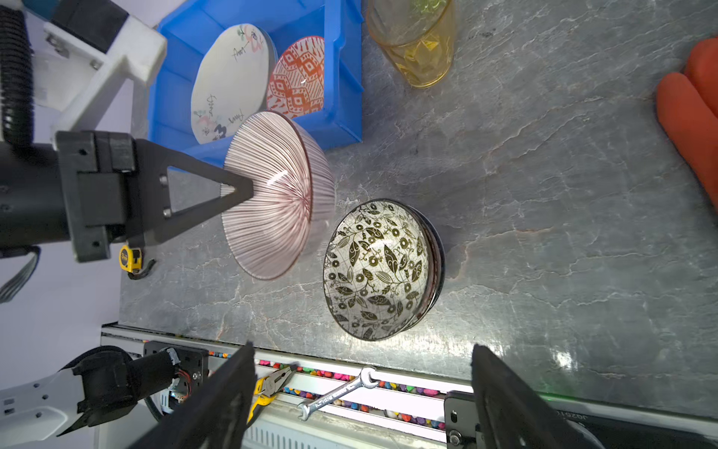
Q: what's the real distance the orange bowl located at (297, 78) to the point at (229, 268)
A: 31.6 cm
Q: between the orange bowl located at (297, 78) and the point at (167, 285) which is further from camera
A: the point at (167, 285)
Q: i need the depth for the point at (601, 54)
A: 24.0 cm
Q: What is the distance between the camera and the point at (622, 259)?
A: 22.0 cm
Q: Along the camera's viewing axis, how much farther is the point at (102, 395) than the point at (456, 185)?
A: 6.6 cm
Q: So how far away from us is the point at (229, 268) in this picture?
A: 44.5 cm
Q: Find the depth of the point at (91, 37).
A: 14.7 cm
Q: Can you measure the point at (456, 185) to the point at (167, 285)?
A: 59.2 cm
